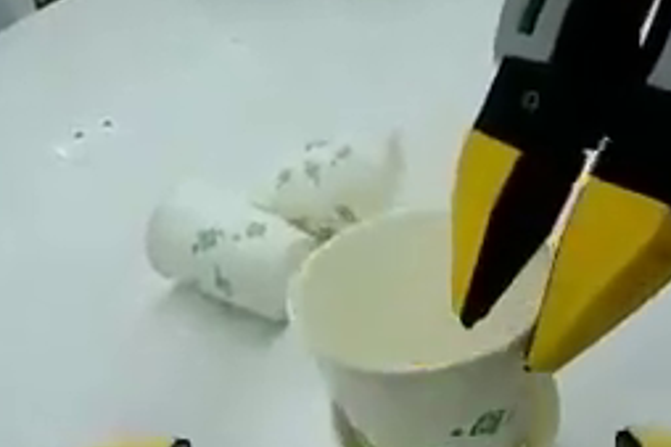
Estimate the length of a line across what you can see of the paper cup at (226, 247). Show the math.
Real span: about 5.5 cm
Edge pixels: (206, 295), (245, 205)
Span in pixels = sqrt((245 - 206)^2 + (295 - 205)^2) = 98 px
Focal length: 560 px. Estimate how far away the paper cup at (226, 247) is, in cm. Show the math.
Distance from the camera = focal length * real span / span in pixels = 560 * 5.5 / 98 = 31.4 cm
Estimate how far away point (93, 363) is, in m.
0.290
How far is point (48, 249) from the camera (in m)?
0.370
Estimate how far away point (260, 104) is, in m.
0.513
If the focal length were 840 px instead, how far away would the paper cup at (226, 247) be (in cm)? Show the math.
Distance from the camera = focal length * real span / span in pixels = 840 * 5.5 / 98 = 47.1 cm
